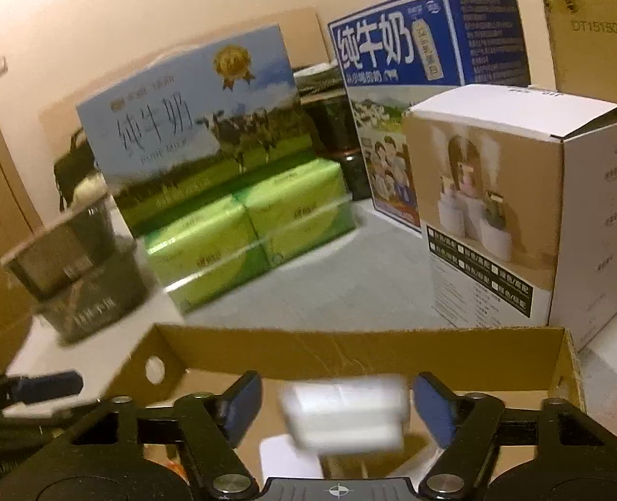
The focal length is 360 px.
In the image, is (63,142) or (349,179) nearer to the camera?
(349,179)

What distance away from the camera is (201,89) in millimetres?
399

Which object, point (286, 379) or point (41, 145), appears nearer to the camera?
point (286, 379)

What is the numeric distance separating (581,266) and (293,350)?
0.204m

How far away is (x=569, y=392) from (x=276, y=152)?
1.368ft

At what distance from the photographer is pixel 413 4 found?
0.836 feet

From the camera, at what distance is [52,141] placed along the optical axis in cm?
120.0

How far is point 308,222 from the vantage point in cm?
45.0

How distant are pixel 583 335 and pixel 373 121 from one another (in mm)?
323

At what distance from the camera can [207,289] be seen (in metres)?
0.426

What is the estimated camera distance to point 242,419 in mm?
103

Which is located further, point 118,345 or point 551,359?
point 118,345

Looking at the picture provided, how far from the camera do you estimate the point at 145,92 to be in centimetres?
37.5

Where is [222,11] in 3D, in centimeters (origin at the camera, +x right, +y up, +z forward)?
(-39.8, 106.6, 133.5)

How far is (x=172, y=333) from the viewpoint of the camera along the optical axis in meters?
0.305

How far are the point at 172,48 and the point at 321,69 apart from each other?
66.6 cm

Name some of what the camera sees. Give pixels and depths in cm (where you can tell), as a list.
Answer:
- rectangular white plug adapter (346, 414)
- humidifier carton (485, 197): 19.1 cm

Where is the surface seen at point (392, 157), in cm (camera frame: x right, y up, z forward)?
(9.7, 11.1, 41.2)
